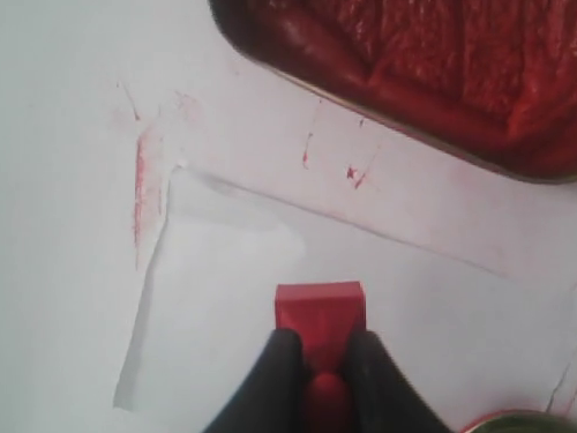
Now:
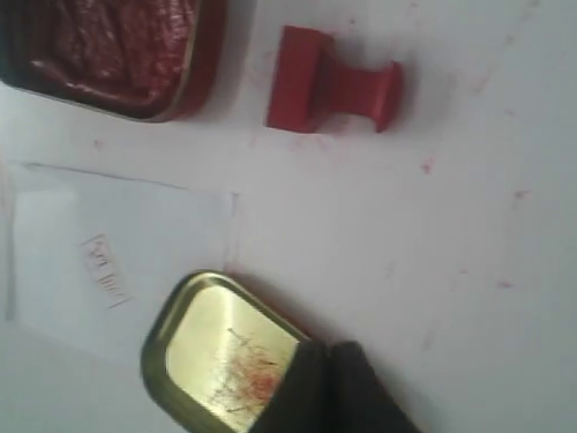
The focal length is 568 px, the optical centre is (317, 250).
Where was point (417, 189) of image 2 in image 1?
out of view
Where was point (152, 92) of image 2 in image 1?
[513, 126]
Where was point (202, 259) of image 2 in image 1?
[516, 389]
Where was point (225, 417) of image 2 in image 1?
out of view
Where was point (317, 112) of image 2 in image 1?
out of view
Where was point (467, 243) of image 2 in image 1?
out of view
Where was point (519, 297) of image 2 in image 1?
out of view
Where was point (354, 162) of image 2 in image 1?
out of view
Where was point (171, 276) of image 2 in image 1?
[452, 403]
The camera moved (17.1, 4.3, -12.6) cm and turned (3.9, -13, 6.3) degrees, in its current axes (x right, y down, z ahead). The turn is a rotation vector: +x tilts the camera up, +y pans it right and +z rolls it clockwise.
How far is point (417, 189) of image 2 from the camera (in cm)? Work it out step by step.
Same point in image 1: out of view, so can't triangulate
Depth ≈ 24.6 cm
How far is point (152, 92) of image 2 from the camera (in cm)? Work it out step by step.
Same point in image 1: (513, 126)
Lens distortion: small
Corrected for the turn = (513, 126) rotated by (-3.9, 13, -6.3) degrees = (653, 125)
Disparity in x = 653 − 152 = 501 px
Pixels from centre = 653 − 317 = 336 px
Depth = (focal length × move right − pixels from centre × move ahead) / disparity = (568 × 17.1 − 336 × (-12.6)) / 501 = (9712.8 − (-4233.6)) / 501 = 13946.4 / 501 = 27.8 cm
